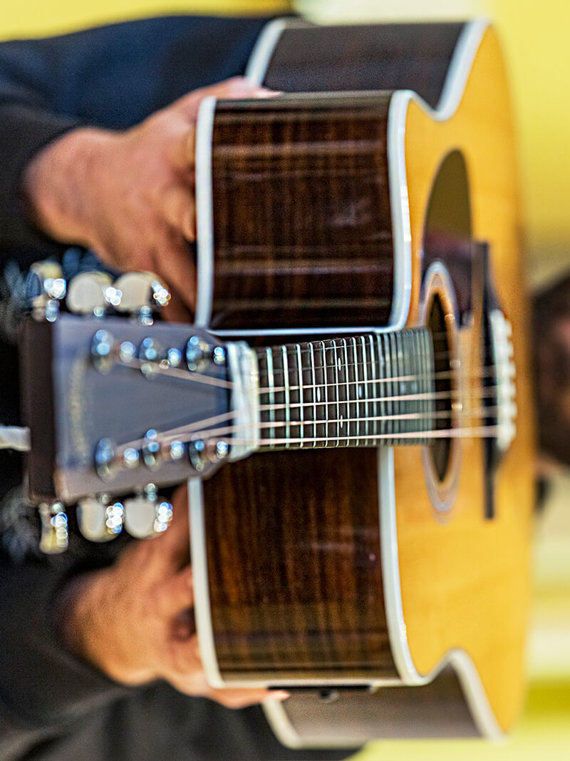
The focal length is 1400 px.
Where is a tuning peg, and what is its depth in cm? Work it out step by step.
Position in the image: (45, 290)
Edge pixels: (45, 261), (45, 319)
Size in pixels = 319 - 261 = 58 px
True size: about 2.4 cm
Distance = focal length * true size / size in pixels = 1400 * 2.4 / 58 = 57.9 cm
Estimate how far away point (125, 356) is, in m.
0.55
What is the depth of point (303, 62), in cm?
81.9
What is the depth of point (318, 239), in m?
0.73
